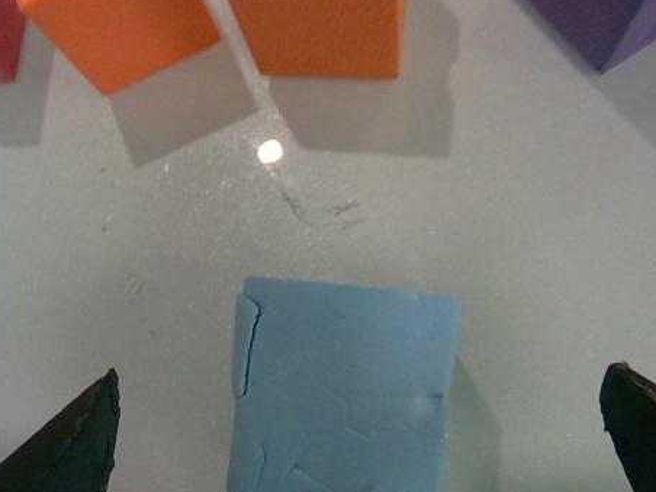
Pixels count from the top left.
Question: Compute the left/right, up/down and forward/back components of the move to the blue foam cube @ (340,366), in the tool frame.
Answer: 0.2in to the right, 1.1in down, 1.5in forward

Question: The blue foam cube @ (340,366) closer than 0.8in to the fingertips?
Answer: nope

